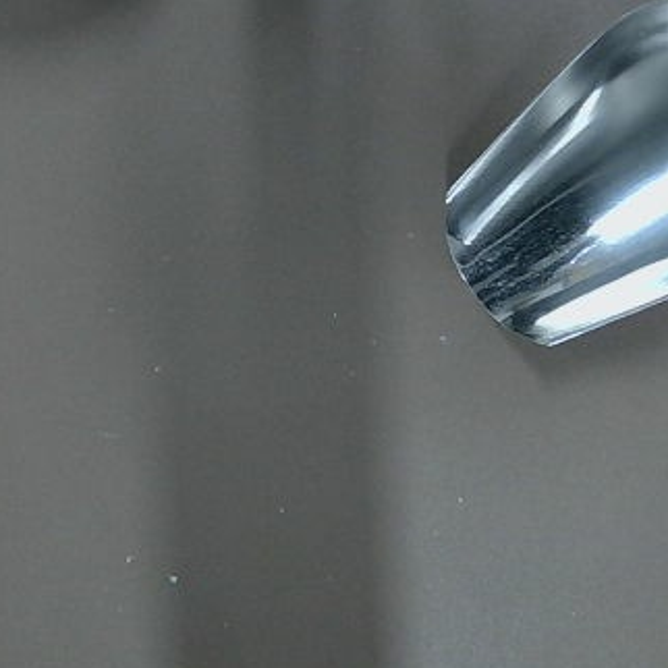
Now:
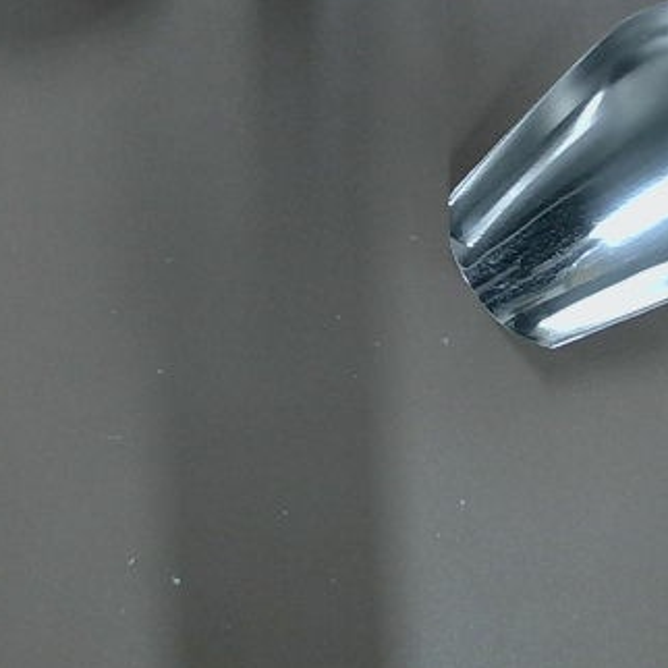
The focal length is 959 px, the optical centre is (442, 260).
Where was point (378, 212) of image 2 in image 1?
[375, 210]
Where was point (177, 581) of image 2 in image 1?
[174, 580]
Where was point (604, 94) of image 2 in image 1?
[602, 91]
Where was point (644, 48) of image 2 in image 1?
[642, 45]
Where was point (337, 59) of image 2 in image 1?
[334, 56]
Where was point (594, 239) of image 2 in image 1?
[591, 237]
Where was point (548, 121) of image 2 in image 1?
[546, 118]
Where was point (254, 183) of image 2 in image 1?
[251, 181]
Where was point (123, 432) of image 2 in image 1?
[120, 430]
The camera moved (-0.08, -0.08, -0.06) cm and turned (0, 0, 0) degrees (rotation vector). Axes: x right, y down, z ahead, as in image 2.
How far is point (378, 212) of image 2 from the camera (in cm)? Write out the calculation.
Match in image 1: (375, 210)
Lens distortion: small
Corrected for the turn = (375, 210) rotated by (0, 0, 0) degrees = (375, 210)
Shift in x = 375 - 378 = -3 px, too small to triangulate
Depth by eye ≈ 38.4 cm
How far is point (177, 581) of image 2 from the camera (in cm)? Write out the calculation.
Match in image 1: (174, 580)
Lens distortion: small
Corrected for the turn = (174, 580) rotated by (0, 0, 0) degrees = (174, 580)
Shift in x = 174 - 177 = -3 px, too small to triangulate
Depth by eye ≈ 38.2 cm
